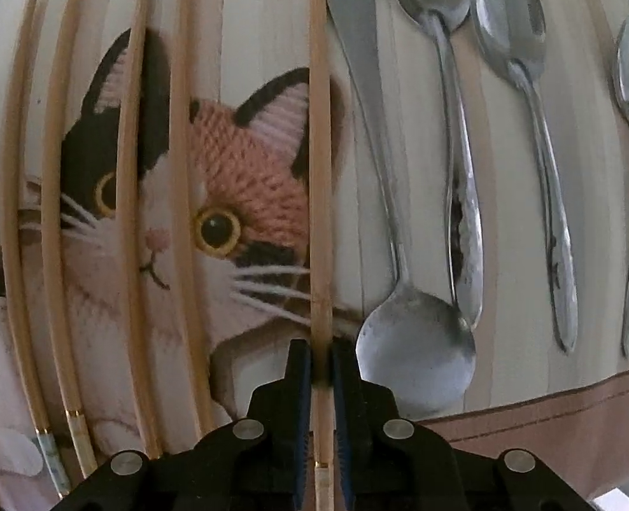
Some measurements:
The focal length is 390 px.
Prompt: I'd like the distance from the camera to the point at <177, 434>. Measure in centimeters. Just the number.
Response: 13.4

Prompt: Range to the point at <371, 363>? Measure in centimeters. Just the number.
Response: 12.9

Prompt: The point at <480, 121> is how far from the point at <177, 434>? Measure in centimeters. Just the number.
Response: 16.2

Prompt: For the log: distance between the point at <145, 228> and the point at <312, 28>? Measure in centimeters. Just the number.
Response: 9.2

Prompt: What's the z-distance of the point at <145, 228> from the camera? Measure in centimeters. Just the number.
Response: 12.8

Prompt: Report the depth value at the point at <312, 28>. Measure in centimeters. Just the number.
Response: 12.4

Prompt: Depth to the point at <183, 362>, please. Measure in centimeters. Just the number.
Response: 13.1

